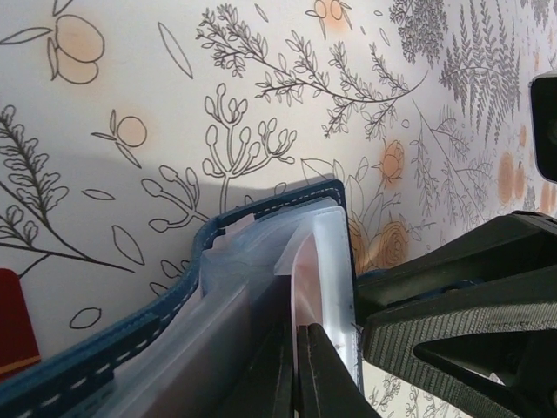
[request] Which would the camera see as farther away: pixel (211, 68) or pixel (354, 265)? Format: JSON
[reply] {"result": "pixel (354, 265)"}
[request] Could you figure out which of pixel (70, 216) and pixel (211, 177) is farther away? Format: JSON
[reply] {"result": "pixel (211, 177)"}
[request] How much distance separates the camera from pixel (255, 158)? (in cm) Roughly is fine. Format: JSON
[reply] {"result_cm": 11}
[request] Guess how far pixel (146, 364) is from the lens. (in cm) Roughly is fine. Format: JSON
[reply] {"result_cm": 8}
[request] Please report the distance between the lens and pixel (156, 144). (in cm) Roughly is fine. Format: JSON
[reply] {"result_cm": 9}
